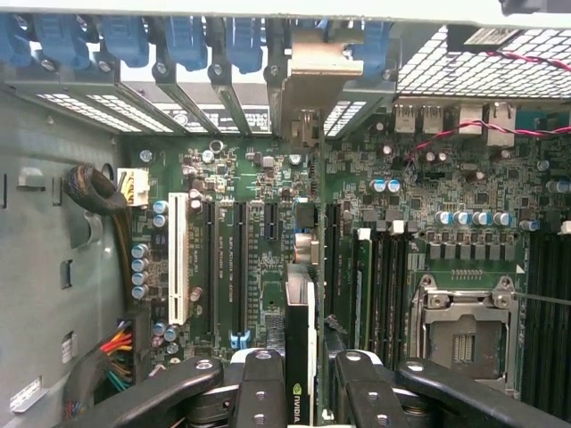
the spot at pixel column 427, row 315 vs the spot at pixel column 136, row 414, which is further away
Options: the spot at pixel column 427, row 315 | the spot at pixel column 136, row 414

the spot at pixel column 427, row 315

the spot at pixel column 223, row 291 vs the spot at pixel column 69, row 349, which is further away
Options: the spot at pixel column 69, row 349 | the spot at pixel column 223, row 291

the spot at pixel column 223, row 291

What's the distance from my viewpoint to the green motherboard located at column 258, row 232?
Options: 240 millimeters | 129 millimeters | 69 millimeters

240 millimeters

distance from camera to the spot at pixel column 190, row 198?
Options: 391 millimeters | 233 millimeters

233 millimeters

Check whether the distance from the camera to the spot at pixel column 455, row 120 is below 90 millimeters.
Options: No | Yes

No

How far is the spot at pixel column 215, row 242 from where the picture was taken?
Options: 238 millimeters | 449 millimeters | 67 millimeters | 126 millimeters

238 millimeters

